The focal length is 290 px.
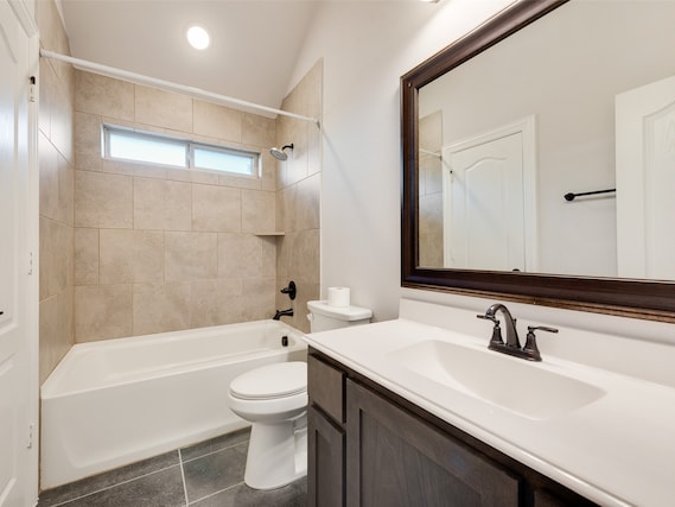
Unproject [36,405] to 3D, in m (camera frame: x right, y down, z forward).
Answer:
(-1.41, 0.71, 1.35)

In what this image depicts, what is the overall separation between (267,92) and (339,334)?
2.44 meters

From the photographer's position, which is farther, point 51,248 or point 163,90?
point 163,90

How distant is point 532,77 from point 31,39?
2099 mm

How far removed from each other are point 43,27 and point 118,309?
5.74ft

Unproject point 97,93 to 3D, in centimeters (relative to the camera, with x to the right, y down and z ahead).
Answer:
(-177, -118, 215)

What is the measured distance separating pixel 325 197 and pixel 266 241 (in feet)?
3.33

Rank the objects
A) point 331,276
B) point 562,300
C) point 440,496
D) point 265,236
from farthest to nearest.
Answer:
point 265,236, point 331,276, point 562,300, point 440,496

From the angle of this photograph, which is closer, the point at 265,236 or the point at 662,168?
the point at 662,168

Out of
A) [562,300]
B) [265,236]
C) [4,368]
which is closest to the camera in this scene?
[562,300]

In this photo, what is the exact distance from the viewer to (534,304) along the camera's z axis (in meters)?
0.94

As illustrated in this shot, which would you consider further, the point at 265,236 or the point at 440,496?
the point at 265,236

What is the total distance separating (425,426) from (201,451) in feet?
5.38

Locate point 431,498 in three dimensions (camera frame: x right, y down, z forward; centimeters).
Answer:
(19, 51, 62)

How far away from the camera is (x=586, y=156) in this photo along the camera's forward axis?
0.87 meters

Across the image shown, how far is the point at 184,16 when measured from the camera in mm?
2080

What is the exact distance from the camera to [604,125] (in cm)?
83

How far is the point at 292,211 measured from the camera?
2573mm

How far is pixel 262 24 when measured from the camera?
223 centimetres

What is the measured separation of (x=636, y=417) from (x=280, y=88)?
2.97 m

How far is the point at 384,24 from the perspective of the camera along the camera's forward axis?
1.55m

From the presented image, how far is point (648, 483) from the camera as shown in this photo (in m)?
0.40

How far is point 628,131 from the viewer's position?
0.79 m
